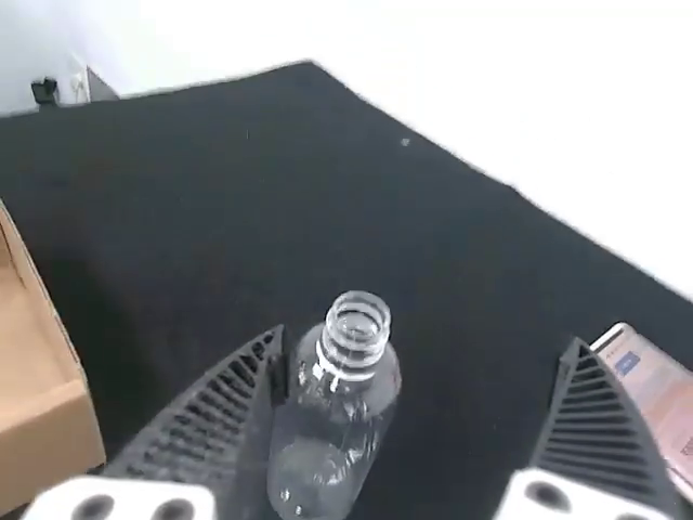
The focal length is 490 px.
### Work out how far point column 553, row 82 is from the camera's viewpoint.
403 mm

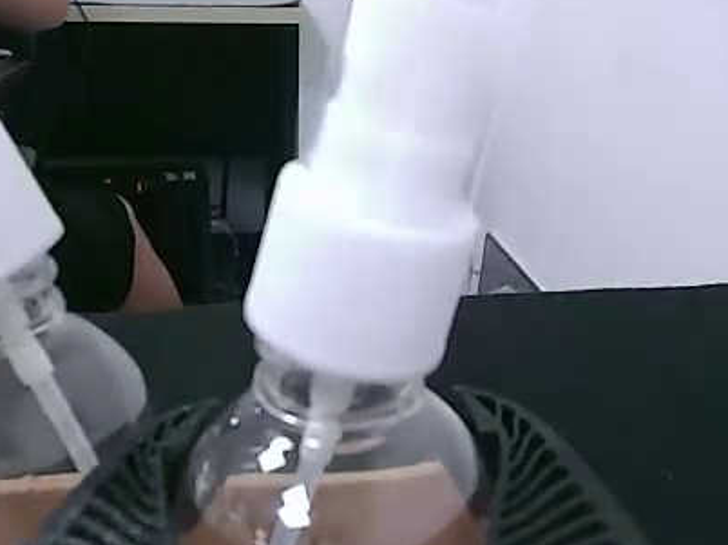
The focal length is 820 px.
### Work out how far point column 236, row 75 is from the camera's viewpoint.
1605 mm

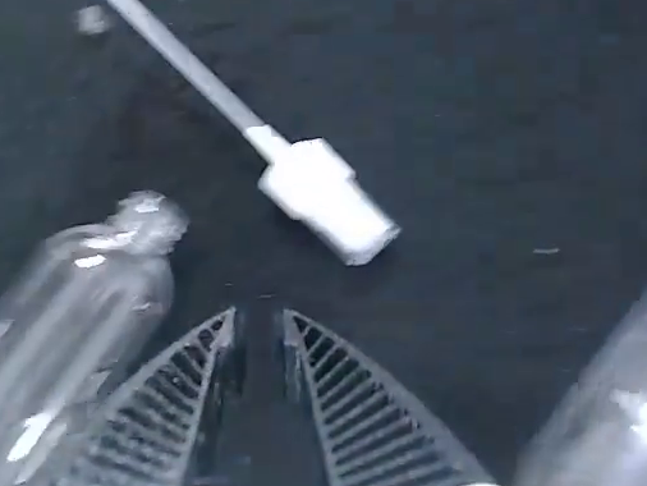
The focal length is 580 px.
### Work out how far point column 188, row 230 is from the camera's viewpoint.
209 mm

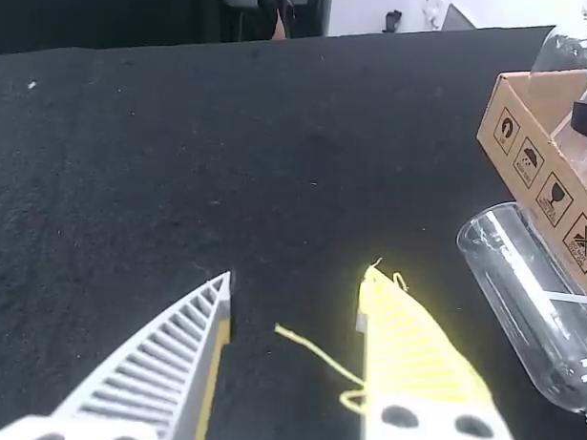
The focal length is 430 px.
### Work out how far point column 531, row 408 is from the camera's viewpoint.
202 mm

